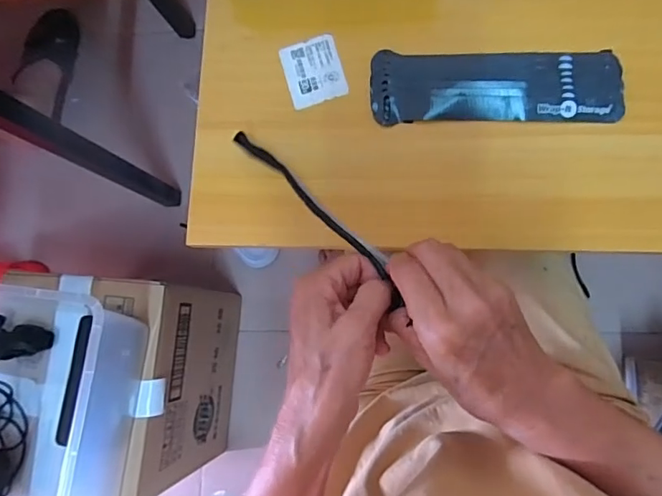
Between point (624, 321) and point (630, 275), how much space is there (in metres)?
0.08

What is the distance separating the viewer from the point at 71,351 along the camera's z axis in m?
0.65

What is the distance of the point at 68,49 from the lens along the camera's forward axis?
107.3 cm

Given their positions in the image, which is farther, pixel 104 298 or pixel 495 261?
pixel 104 298

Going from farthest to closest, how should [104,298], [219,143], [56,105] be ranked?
[56,105] → [104,298] → [219,143]

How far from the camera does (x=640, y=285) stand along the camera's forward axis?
2.647ft

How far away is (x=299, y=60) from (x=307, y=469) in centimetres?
33.0

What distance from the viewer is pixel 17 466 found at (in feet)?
2.16

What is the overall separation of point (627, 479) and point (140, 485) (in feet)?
1.88

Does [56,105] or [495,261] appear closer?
[495,261]

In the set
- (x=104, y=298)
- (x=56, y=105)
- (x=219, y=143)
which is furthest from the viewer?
(x=56, y=105)

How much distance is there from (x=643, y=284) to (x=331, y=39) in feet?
2.25

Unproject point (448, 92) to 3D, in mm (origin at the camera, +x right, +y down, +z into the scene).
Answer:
(98, -129, 408)

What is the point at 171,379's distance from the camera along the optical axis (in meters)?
0.70

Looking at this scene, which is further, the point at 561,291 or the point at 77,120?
the point at 77,120

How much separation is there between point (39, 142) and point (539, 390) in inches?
26.31

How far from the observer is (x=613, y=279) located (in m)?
0.81

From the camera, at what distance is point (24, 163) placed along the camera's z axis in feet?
3.50

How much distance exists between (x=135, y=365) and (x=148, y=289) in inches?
3.77

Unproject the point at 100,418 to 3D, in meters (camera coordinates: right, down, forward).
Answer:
(-0.273, 0.203, 0.619)

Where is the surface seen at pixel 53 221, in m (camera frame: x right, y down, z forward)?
(-0.594, -0.057, 1.128)

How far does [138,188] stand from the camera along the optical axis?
2.712ft

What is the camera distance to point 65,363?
0.66 meters
